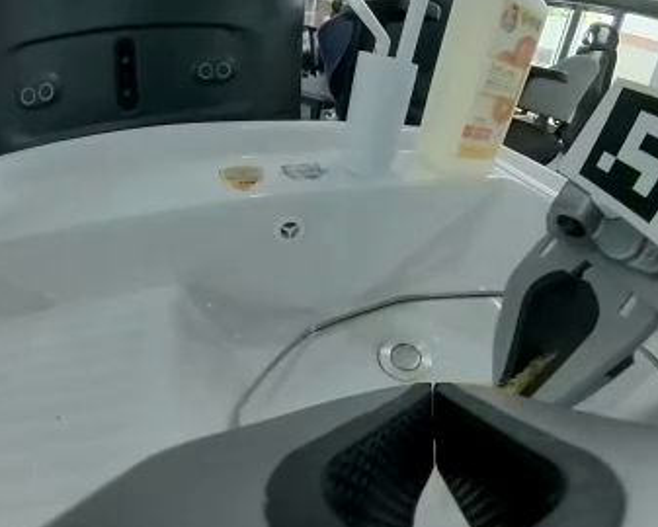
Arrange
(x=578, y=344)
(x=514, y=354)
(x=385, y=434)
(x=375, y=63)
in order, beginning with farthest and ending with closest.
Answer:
(x=375, y=63) > (x=514, y=354) > (x=578, y=344) > (x=385, y=434)

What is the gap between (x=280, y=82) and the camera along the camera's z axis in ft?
1.45

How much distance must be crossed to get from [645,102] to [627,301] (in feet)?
0.32

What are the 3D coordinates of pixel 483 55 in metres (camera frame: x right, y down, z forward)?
(0.139, -0.210, 0.222)

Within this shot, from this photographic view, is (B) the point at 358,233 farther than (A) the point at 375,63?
Yes

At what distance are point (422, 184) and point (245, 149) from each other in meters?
0.19

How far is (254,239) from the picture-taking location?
26.0 cm

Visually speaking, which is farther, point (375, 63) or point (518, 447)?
point (375, 63)

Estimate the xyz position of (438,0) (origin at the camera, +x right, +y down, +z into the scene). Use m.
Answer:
(0.275, -0.828, 0.675)

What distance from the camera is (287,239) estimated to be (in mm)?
271

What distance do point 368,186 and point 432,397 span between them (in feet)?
0.70

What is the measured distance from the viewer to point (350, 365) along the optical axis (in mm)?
300

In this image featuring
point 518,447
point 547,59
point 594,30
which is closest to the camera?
point 518,447

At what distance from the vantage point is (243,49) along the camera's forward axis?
0.38m

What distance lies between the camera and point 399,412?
8.8cm

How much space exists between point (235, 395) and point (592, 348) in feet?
0.79

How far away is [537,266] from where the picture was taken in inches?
6.02

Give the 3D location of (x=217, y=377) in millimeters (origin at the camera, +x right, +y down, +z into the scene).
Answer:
(-85, 83, 221)

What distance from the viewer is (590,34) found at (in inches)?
36.43

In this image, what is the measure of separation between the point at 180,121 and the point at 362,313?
0.36 meters

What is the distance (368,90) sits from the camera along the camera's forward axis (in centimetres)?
23.8

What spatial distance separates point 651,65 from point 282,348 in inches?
213.58

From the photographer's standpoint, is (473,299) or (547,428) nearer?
(547,428)
